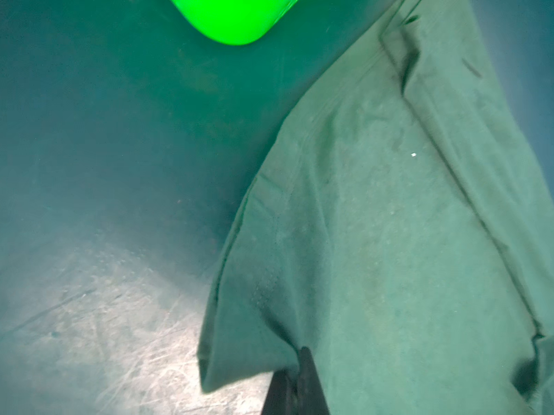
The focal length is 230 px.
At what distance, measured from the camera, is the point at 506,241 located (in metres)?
0.238

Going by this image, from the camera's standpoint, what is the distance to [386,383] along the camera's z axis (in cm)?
20.2

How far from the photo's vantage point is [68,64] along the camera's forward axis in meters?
0.141

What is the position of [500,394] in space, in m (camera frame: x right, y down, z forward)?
(0.269, 0.210, 0.255)

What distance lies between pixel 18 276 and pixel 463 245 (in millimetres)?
350

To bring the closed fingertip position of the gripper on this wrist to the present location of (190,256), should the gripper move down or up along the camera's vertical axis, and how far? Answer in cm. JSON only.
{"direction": "up", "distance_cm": 2.3}

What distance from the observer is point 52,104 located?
0.139 m

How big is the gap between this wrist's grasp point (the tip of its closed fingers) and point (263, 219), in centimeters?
8.8

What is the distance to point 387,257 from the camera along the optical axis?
0.661 feet

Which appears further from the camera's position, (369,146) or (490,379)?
(490,379)

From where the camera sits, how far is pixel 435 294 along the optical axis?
22.1 centimetres

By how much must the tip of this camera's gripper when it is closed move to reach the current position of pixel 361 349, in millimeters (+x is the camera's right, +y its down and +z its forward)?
(69, 61, 102)

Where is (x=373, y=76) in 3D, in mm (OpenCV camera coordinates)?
(82, -103, 194)

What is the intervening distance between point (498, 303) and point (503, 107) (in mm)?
203

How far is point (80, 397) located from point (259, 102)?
20.9cm

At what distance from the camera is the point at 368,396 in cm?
19.7

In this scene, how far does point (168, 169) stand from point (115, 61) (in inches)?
2.56

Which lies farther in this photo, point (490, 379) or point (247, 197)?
point (490, 379)

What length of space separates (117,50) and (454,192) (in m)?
0.292

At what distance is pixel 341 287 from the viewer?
0.187m

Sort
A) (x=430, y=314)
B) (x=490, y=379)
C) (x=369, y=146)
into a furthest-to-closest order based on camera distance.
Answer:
(x=490, y=379) → (x=430, y=314) → (x=369, y=146)

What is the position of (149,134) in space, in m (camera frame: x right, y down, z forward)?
(-0.079, -0.042, 0.152)

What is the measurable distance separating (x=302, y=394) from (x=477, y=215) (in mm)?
267

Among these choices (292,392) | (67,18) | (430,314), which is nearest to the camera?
(292,392)

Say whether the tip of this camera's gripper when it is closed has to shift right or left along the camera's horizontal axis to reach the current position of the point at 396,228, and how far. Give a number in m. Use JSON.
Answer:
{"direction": "right", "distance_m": 0.103}

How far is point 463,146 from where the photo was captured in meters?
0.215
